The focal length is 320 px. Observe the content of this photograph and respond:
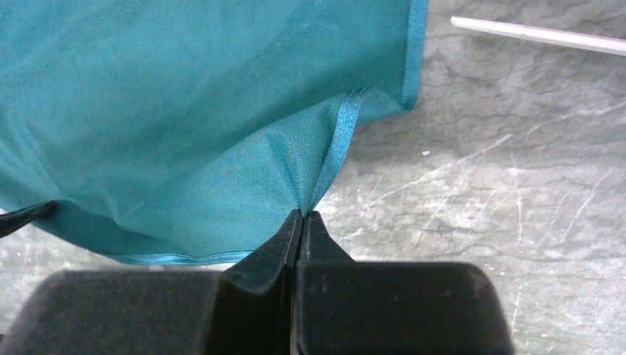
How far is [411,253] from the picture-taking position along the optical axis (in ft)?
0.71

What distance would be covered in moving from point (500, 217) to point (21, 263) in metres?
0.42

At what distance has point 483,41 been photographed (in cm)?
16.8

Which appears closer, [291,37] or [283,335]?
[283,335]

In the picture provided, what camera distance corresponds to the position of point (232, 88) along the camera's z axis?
0.21 meters

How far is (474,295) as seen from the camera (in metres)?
0.03

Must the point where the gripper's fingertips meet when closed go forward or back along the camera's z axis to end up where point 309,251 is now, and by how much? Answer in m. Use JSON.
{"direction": "back", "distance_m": 0.057}

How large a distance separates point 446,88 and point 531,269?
0.13 metres

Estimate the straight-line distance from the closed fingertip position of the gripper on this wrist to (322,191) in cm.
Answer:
1.3

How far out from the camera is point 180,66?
210mm

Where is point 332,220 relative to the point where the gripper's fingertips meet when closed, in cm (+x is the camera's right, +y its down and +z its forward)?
(1.5, 1.2, 7.2)

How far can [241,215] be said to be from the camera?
22.2cm

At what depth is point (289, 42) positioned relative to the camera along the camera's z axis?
18.9cm

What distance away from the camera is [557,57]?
16.3 centimetres

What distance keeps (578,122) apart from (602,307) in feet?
0.40

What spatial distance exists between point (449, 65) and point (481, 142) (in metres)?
0.05

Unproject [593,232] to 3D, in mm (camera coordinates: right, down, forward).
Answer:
(162, 33, 187)

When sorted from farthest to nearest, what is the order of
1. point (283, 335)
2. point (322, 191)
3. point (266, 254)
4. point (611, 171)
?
point (611, 171) → point (322, 191) → point (266, 254) → point (283, 335)

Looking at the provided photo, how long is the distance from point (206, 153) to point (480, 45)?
183 mm

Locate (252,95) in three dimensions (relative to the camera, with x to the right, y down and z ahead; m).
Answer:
(-0.042, -0.052, 0.205)

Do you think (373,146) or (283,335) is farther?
(373,146)

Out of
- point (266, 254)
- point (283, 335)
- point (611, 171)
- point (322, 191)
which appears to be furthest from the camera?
point (611, 171)

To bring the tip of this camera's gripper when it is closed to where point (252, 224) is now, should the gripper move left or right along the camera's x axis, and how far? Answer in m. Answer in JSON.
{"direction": "left", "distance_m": 0.040}

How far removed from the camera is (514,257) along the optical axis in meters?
0.20

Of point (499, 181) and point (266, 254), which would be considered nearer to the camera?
point (266, 254)

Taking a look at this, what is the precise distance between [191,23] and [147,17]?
0.103 feet

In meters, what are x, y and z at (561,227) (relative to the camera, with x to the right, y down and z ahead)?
(0.146, 0.031, 0.190)
